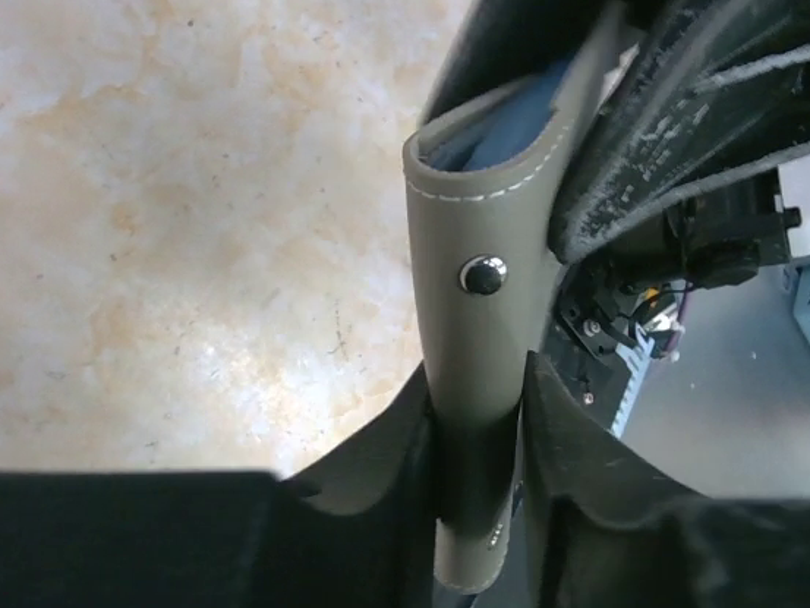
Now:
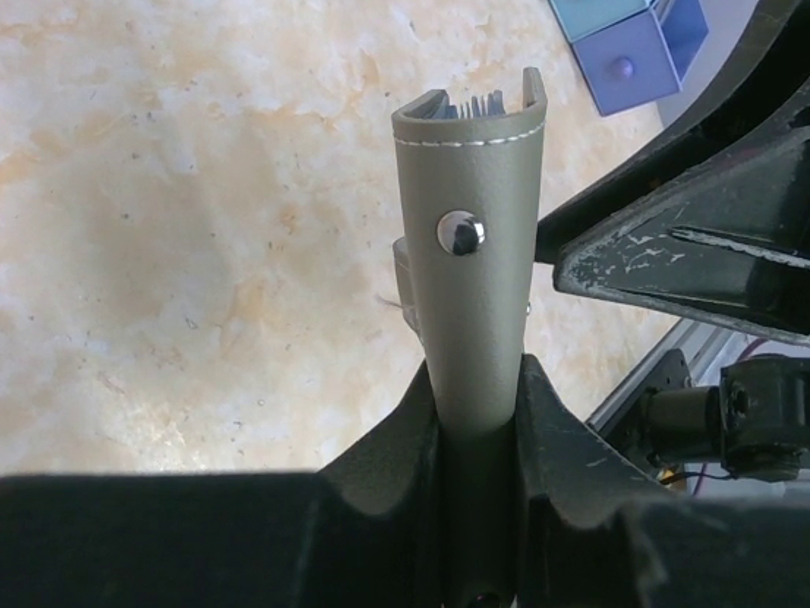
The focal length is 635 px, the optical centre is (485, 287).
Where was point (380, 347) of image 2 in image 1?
[282, 306]
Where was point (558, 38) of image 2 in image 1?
out of view
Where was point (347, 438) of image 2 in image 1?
[277, 408]
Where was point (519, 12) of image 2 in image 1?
out of view
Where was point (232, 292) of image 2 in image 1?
[89, 324]
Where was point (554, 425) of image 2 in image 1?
on the gripper
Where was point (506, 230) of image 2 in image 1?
moved
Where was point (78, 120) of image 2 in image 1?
out of view
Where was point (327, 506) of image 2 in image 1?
on the gripper
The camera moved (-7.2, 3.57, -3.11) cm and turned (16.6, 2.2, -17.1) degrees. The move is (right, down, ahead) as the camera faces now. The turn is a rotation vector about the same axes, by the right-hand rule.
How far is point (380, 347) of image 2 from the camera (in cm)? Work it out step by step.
In image 1: (282, 306)
Lens distortion: small
Without the rotation = (282, 306) rotated by (-16.6, -2.2, 17.1) degrees = (222, 426)
Shift in x = 222 - 380 = -158 px
Pixels from centre = 222 - 485 = -263 px
Depth = (focal length * move right - pixels from centre * move ahead) / shift = (635 * (-7.2) - (-263) * (-3.11)) / (-158) = (-4572 - 817.93) / (-158) = -5389.93 / (-158) = 34.1 cm
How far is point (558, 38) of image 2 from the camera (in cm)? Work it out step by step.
In image 1: out of view, so can't triangulate
Depth: about 55.2 cm
